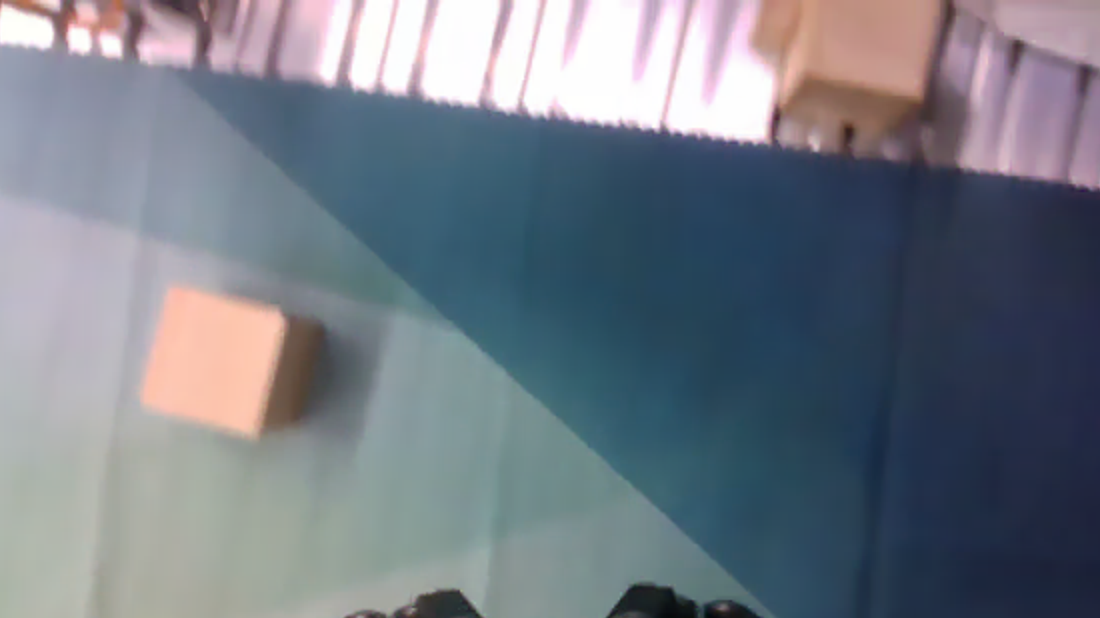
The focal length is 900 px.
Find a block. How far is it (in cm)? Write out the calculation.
Location: (233, 349)
Edges: (152, 345), (309, 384)
Span in the image = sqrt((309 - 152)^2 + (384 - 345)^2) = 162 px
Real span ≈ 8.3 cm
Depth = focal length * real span / span in the image = 900 * 8.3 / 162 = 46.1 cm
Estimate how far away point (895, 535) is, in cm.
49.5
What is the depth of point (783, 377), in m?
0.50
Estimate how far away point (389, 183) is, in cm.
50.3
